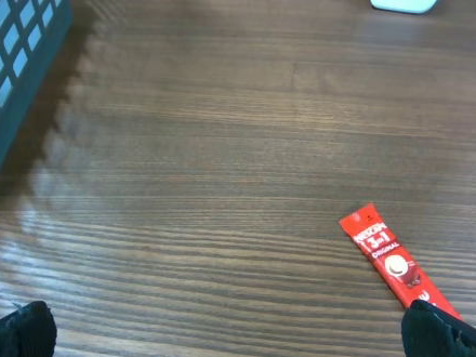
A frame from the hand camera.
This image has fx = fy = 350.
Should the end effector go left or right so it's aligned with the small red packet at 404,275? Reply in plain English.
The small red packet at 404,275 is positioned to the gripper's right.
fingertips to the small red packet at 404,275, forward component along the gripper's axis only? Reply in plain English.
Along where the gripper points, the separation between its tips and the small red packet at 404,275 is 14.0 centimeters.
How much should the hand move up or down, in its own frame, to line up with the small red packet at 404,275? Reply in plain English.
In the end effector's frame, the vertical correction needed to align with the small red packet at 404,275 is 9.8 centimeters down.
